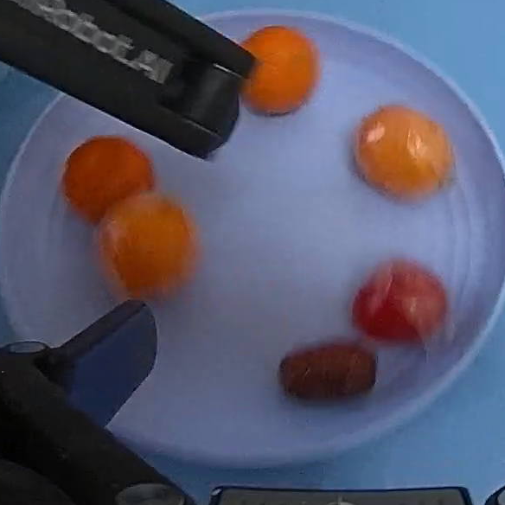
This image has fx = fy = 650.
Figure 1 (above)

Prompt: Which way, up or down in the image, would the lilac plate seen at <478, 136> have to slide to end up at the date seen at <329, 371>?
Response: down

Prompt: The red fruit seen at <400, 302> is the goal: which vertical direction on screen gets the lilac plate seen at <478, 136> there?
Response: down

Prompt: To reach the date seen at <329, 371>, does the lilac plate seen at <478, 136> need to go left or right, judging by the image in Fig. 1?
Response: left

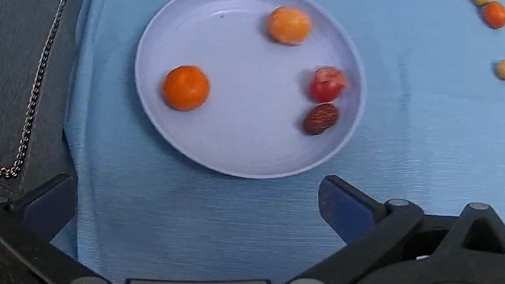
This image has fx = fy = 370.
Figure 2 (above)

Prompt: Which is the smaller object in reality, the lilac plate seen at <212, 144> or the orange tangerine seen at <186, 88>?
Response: the orange tangerine

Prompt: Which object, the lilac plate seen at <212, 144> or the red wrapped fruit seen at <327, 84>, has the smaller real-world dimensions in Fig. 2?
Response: the red wrapped fruit

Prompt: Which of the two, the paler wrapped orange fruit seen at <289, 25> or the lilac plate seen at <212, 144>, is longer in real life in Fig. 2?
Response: the lilac plate

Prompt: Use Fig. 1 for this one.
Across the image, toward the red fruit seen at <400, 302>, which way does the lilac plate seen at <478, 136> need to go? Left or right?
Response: left

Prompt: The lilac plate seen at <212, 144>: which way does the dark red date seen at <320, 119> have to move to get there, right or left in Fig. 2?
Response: left

